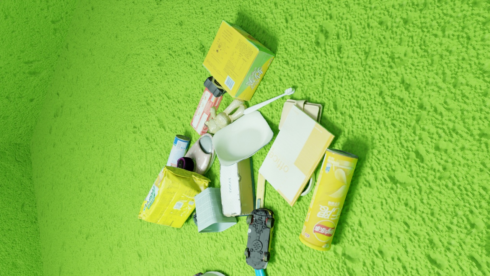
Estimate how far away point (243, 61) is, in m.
1.00
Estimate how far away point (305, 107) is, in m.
0.86
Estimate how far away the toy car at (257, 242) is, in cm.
91.3
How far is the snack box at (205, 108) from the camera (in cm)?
116.4
